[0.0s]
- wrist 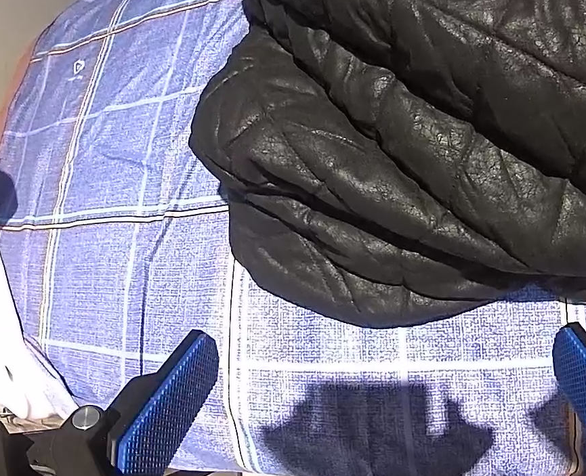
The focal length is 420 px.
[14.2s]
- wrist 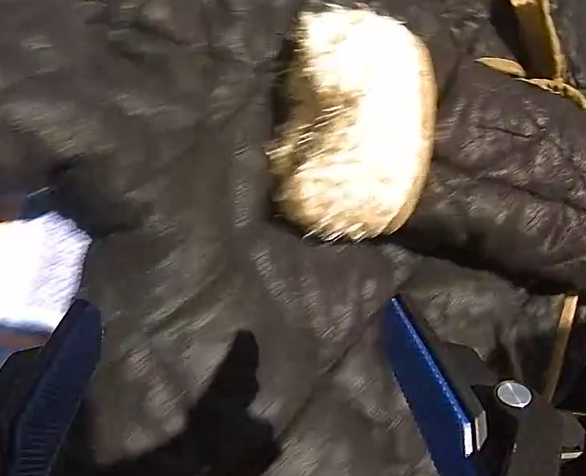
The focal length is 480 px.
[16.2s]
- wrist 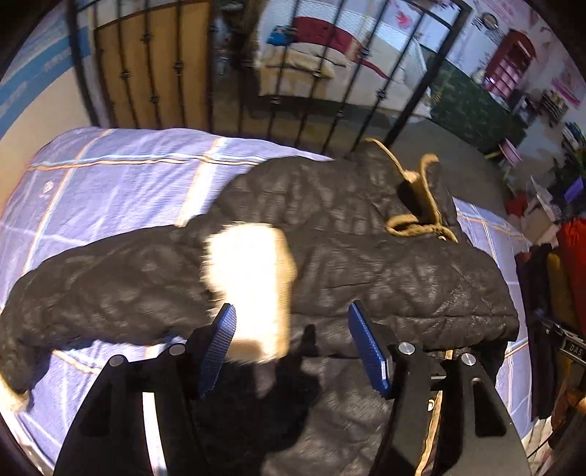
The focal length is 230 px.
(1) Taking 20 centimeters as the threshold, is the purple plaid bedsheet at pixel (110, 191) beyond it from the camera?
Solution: Yes
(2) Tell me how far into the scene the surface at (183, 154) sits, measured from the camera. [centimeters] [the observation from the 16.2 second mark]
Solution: 29.3 centimeters
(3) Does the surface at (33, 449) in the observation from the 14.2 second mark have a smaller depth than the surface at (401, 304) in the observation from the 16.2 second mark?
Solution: Yes
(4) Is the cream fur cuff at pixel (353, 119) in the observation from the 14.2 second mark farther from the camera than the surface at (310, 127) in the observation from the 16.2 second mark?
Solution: No
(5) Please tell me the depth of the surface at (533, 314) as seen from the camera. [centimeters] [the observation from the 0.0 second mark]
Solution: 28.7 centimeters
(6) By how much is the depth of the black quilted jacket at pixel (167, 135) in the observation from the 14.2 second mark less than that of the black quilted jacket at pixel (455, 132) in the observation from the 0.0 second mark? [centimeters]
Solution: 3.2 centimeters
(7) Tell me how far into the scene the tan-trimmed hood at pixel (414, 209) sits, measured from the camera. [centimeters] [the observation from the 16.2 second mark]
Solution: 27.2 centimeters
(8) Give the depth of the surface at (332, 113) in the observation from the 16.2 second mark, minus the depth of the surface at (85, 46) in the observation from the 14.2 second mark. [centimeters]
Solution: 96.4 centimeters
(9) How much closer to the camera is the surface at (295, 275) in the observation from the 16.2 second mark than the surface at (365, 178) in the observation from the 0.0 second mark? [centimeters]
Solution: 7.6 centimeters
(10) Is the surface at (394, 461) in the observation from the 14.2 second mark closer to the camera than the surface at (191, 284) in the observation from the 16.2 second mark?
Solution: No
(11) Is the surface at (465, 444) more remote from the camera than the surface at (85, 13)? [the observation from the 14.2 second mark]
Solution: No
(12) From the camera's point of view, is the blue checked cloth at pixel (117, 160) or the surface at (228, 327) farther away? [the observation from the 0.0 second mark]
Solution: The blue checked cloth at pixel (117, 160)
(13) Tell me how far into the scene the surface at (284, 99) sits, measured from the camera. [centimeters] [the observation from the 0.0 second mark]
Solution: 27.8 centimeters
